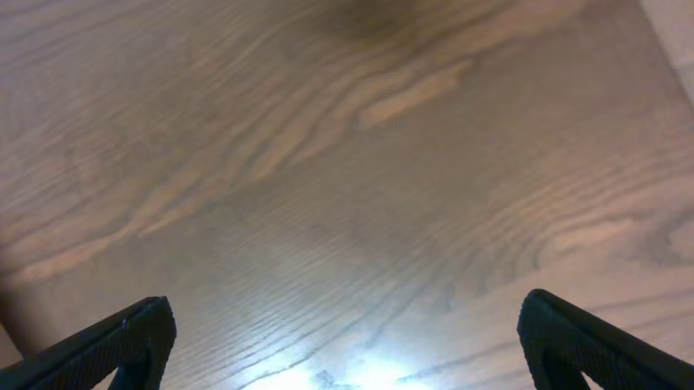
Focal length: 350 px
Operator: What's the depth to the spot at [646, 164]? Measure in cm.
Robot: 31.0 cm.
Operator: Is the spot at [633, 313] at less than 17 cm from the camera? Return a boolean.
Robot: False
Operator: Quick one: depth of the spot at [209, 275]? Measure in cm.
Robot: 32.0 cm.
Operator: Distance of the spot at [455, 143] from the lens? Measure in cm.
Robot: 31.5 cm.
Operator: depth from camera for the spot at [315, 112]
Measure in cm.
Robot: 31.9 cm.
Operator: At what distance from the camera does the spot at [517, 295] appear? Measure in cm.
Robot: 31.1 cm.
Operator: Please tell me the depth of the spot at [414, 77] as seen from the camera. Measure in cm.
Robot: 31.7 cm.
